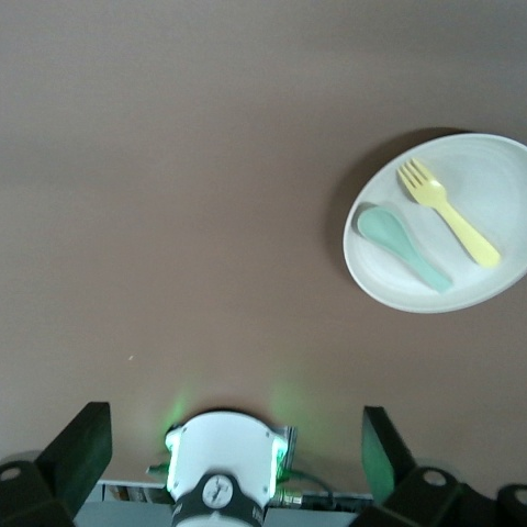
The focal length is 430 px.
### Figure out the distance from the fingertips to the teal spoon. Tell me briefly.
Around 12.0 in, I'd say.

### Teleop check: in the wrist view, should I jog up or down to line up with the fork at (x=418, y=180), and how far? Answer in a sentence.
Moving 4.9 in up aligns it.

### to get to the plate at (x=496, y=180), which way does the gripper go and how far on each axis
Reply in plain English.
9.0 in right, 4.9 in up and 9.7 in forward in the hand's frame.

